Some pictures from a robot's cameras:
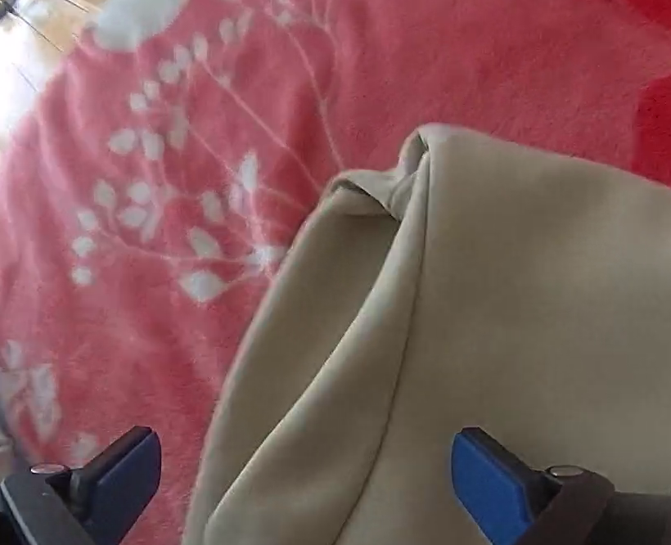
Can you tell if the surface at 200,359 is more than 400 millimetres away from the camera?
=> no
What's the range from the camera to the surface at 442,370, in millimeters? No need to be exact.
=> approximately 174 millimetres
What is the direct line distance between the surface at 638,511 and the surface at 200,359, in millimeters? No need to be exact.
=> approximately 202 millimetres
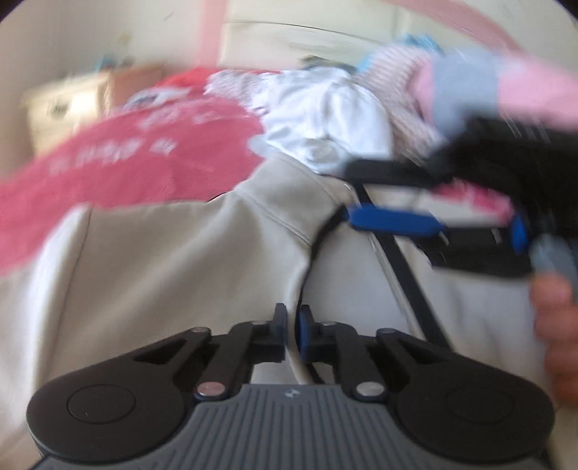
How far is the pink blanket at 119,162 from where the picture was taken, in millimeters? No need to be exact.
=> approximately 271 millimetres
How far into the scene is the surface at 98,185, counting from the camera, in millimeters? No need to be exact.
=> approximately 232 millimetres
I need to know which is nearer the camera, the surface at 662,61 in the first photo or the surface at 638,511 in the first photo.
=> the surface at 638,511 in the first photo
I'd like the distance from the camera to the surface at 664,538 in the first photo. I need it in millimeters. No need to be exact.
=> approximately 68 millimetres
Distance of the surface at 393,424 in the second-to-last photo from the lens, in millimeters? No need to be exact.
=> approximately 175 millimetres
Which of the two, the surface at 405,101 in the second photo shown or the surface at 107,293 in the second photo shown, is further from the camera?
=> the surface at 405,101 in the second photo shown
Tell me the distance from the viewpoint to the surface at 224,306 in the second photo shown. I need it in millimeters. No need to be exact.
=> approximately 147 millimetres
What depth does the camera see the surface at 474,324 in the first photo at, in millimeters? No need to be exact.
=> approximately 172 millimetres
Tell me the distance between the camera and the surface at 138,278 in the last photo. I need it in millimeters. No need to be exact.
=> approximately 143 millimetres
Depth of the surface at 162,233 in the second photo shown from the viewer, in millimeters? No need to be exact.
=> approximately 166 millimetres
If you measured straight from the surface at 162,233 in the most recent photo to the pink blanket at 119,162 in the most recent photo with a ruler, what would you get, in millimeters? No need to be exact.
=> approximately 187 millimetres
